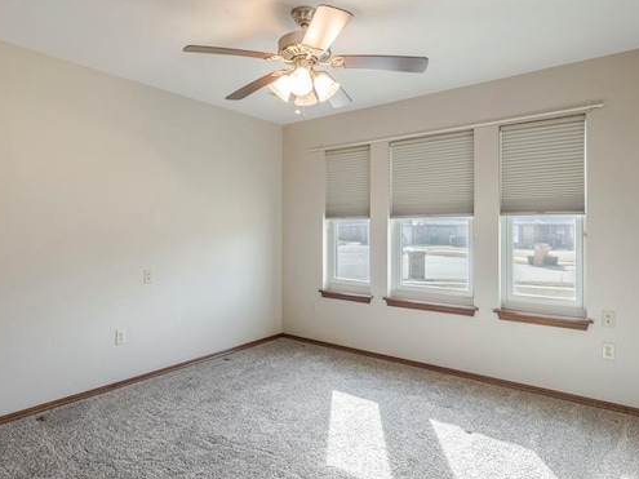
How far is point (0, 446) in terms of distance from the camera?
7.66ft

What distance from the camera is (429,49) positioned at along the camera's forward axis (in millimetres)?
2843

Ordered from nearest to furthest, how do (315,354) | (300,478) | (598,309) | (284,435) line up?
1. (300,478)
2. (284,435)
3. (598,309)
4. (315,354)

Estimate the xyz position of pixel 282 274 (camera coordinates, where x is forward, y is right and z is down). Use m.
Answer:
(4.87, -0.45, 0.41)

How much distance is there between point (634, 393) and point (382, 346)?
1909mm

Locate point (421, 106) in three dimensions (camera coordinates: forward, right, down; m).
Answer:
(3.84, 0.93, -1.23)

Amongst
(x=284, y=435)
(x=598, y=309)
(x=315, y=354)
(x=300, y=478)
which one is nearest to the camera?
(x=300, y=478)

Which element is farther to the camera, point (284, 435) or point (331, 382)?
point (331, 382)

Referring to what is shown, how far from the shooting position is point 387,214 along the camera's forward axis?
4.10 metres

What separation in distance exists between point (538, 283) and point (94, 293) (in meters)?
3.52

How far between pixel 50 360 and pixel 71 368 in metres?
0.17

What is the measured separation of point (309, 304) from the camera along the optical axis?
466 cm

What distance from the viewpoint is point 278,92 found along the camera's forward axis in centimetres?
250

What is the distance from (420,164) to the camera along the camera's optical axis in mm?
3924

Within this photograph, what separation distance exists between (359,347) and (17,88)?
143 inches

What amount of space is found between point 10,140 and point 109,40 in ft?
3.09

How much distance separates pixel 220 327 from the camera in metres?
4.14

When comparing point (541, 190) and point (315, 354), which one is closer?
point (541, 190)

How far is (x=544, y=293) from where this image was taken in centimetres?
341

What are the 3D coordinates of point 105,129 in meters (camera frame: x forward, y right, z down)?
(3.16, -1.71, -0.87)

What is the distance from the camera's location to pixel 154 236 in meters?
3.53

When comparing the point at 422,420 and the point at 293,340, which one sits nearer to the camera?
the point at 422,420

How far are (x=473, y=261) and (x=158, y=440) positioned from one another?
110 inches
